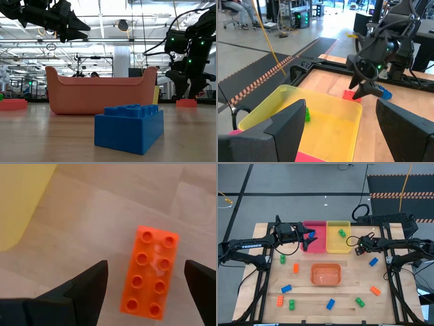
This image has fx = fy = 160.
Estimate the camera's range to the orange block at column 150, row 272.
11cm
